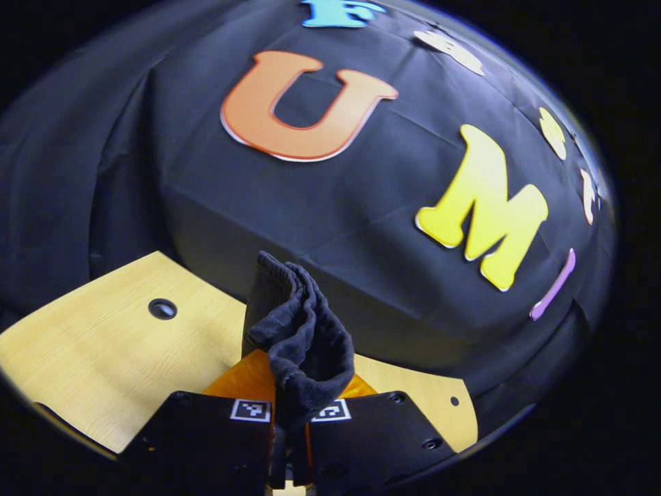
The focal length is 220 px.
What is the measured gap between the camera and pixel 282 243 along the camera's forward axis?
1.249ft

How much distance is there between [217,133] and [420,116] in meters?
0.393

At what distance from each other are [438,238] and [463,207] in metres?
0.087

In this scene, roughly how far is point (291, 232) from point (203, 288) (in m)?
0.246

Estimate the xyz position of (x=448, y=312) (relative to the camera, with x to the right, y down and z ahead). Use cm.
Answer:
(27.7, 16.1, 43.5)

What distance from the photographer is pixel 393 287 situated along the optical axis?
42.0 centimetres

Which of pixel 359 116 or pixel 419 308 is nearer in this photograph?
pixel 359 116

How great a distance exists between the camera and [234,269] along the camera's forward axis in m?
0.409

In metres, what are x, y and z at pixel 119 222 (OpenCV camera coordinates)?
(-0.555, -0.083, 0.383)

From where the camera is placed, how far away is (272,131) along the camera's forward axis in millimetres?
335

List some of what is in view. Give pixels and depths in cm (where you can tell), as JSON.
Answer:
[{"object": "wooden table", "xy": [109, 351]}, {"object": "black cloth wall", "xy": [337, 207], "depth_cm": 37.4}]

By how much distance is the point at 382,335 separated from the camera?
1.554 ft

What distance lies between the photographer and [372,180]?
359 mm

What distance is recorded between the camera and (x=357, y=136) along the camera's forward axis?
337 millimetres

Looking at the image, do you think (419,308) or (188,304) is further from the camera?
(419,308)

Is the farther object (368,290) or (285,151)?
(368,290)

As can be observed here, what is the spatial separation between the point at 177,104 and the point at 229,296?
1.681 ft

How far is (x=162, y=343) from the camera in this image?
9.55 inches
